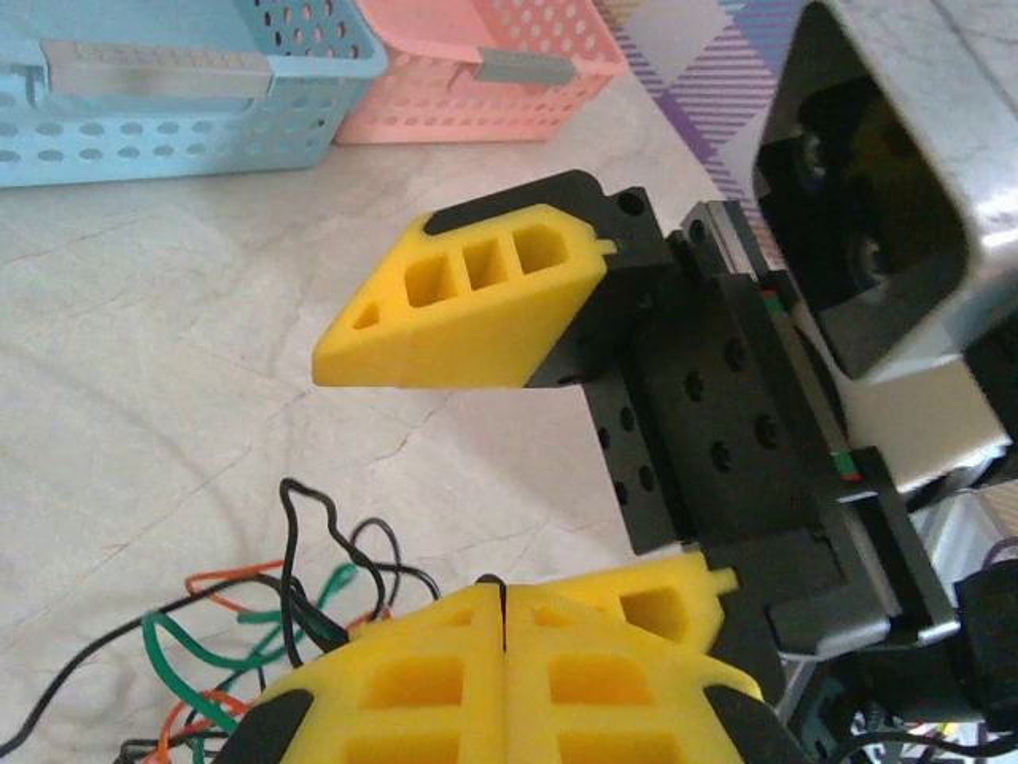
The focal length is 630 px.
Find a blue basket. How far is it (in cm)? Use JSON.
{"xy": [191, 128], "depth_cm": 27.5}
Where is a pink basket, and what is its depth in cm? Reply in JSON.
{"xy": [462, 104], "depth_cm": 38.0}
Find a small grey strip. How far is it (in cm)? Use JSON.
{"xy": [151, 67], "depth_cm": 22.5}
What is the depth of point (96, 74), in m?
0.22
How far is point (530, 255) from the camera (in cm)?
13.3
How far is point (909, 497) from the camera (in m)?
0.14
